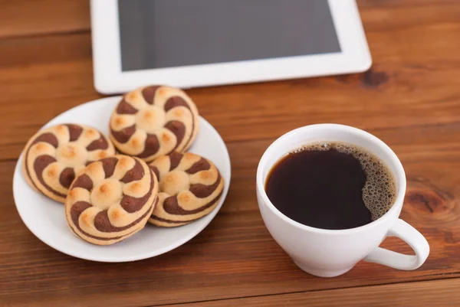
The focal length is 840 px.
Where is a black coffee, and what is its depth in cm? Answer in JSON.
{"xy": [331, 187], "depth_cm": 49.3}
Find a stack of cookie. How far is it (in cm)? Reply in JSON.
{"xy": [129, 171], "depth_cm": 51.7}
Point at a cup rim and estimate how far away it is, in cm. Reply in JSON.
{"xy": [330, 230], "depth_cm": 45.5}
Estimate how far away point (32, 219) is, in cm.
52.7
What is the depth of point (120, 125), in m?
0.561
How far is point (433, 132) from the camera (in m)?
0.584
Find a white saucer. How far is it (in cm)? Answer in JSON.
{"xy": [143, 240], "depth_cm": 51.9}
